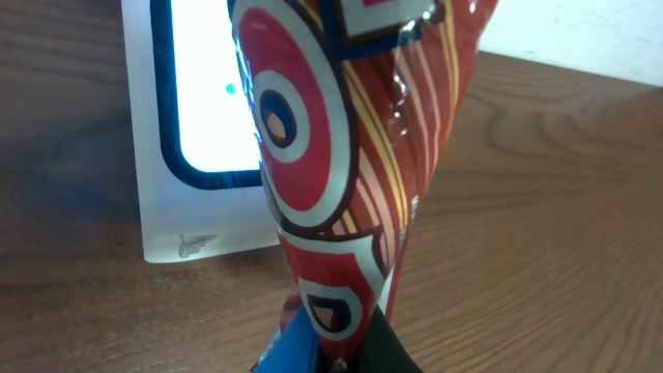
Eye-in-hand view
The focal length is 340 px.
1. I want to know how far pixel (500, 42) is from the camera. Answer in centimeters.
The depth is 33.6 cm.
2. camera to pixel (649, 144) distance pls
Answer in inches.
I'd estimate 20.6 in.
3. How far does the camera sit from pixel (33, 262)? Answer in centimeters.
Around 13.9 cm.
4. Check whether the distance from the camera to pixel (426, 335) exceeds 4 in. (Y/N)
Y
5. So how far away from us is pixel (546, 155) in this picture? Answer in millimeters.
I'd estimate 359 mm.
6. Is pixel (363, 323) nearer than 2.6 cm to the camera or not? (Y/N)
N
